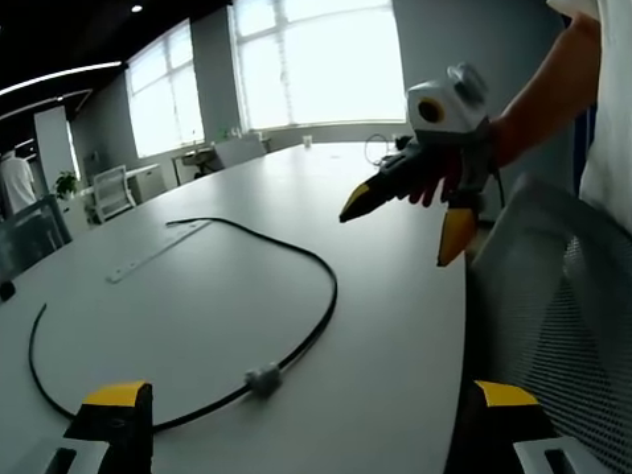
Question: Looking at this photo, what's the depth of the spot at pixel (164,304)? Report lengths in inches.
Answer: Its depth is about 14.3 inches.

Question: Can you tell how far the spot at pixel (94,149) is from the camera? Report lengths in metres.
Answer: I'd estimate 4.609 metres.

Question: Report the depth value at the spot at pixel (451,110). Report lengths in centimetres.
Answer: 21.4 centimetres or so.

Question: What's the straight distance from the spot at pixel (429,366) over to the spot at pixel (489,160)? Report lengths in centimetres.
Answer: 20.7 centimetres or so.

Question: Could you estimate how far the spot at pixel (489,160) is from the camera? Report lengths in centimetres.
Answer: Roughly 22.8 centimetres.

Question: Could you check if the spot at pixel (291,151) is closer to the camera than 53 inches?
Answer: no

